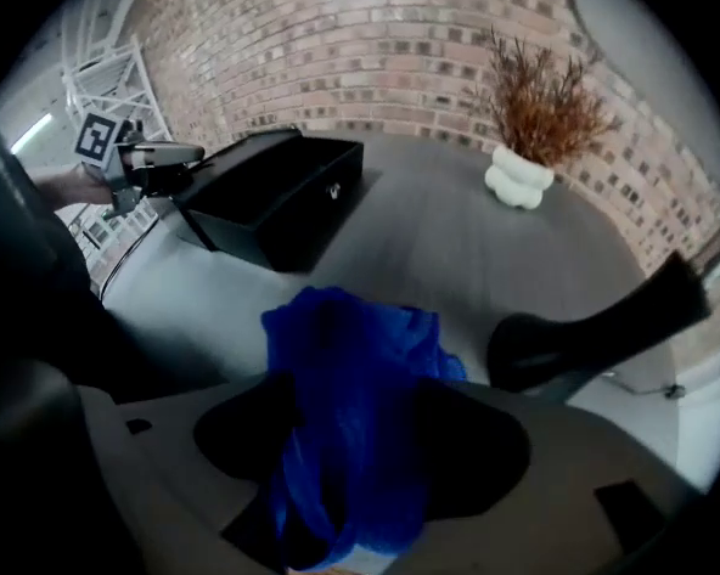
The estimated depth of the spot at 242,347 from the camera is 5in.
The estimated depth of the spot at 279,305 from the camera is 6in.
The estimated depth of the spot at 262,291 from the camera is 6in.
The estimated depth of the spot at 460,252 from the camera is 7in.
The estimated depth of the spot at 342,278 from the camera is 7in.
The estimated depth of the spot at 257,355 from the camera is 5in.
